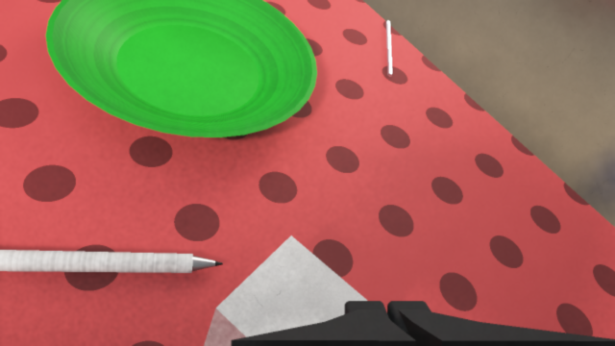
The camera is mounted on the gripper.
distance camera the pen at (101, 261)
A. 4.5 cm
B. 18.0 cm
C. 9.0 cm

B

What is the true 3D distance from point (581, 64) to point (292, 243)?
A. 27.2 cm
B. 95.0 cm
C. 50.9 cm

C

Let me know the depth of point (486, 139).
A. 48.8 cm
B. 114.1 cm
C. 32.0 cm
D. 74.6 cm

C

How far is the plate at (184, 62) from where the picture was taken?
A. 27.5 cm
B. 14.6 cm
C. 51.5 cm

A

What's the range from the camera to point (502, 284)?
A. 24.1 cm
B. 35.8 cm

A

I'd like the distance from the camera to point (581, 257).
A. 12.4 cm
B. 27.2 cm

B

